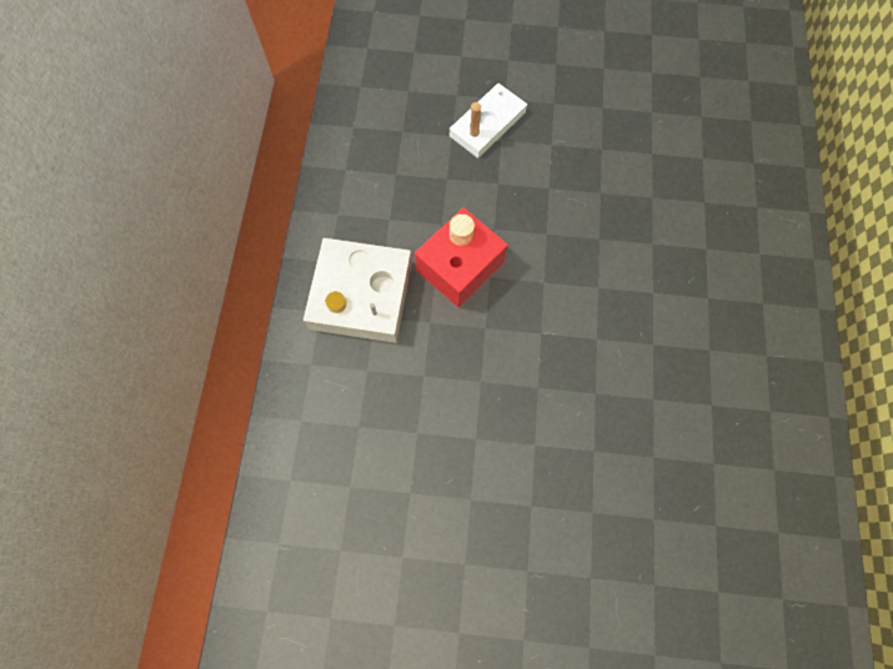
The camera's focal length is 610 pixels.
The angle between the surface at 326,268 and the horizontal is 0 degrees.
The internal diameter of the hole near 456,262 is 1.2 centimetres.
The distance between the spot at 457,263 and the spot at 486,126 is 17.0 centimetres.
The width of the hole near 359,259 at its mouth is 2.1 centimetres.
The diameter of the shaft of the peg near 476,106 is 1.1 centimetres.
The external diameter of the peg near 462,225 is 2.2 centimetres.
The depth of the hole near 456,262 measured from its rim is 2.1 centimetres.
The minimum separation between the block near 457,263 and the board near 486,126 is 8.6 centimetres.
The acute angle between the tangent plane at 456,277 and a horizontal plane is 1 degree.
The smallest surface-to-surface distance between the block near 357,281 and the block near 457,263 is 0.6 centimetres.
